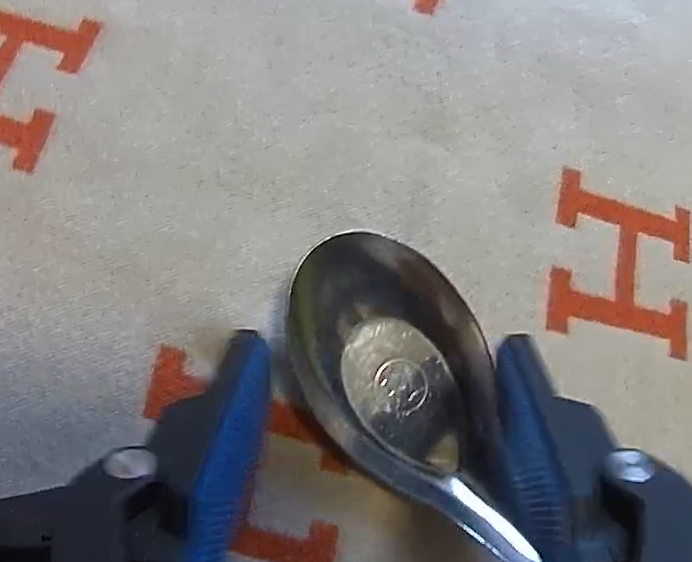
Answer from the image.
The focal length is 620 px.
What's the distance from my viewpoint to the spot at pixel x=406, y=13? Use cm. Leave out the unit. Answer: 15.9
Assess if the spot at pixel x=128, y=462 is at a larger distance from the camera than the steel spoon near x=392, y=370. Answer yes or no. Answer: No.
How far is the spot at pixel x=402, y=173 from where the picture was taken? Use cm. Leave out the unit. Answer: 14.9
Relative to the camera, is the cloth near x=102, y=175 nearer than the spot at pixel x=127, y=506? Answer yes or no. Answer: No.
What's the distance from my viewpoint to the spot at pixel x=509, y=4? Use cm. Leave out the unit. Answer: 16.7
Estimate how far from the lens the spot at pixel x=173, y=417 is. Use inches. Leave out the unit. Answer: 3.9
